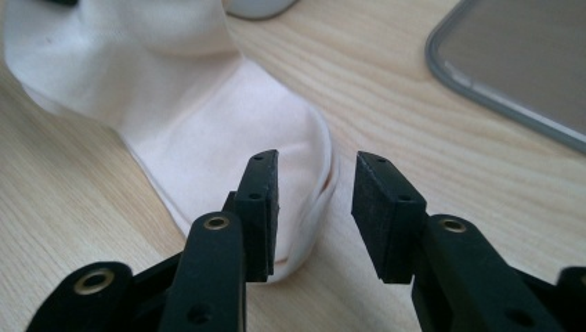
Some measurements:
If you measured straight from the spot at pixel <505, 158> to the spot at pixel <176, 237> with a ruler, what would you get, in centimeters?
16.5cm
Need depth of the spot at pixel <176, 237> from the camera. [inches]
5.4in
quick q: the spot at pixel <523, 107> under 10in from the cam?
Yes
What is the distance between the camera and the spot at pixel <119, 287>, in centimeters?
5.5cm
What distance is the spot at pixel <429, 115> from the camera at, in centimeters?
16.5cm
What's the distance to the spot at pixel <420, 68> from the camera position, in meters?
0.184m
